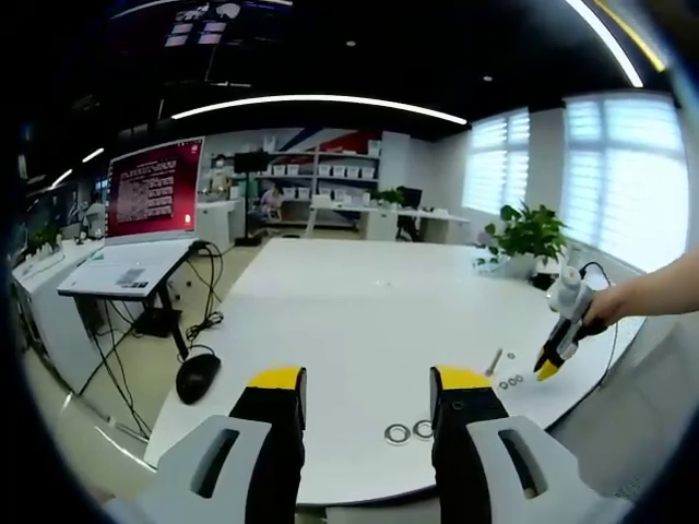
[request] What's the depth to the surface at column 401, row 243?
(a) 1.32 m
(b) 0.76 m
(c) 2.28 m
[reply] (a) 1.32 m
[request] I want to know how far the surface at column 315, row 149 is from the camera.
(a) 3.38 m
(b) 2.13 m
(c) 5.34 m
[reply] (c) 5.34 m
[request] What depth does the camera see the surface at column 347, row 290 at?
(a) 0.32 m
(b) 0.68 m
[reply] (b) 0.68 m
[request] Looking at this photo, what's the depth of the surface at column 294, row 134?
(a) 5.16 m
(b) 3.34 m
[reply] (a) 5.16 m
